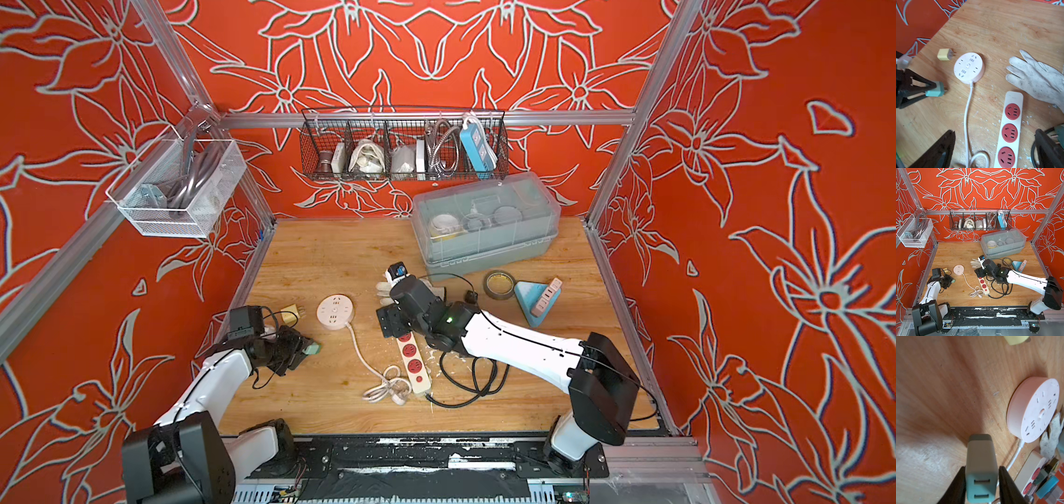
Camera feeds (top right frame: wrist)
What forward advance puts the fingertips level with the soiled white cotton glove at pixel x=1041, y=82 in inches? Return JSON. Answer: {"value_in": 6.7}
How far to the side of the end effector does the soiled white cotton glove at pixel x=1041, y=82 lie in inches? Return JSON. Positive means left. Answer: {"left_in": -5.0}
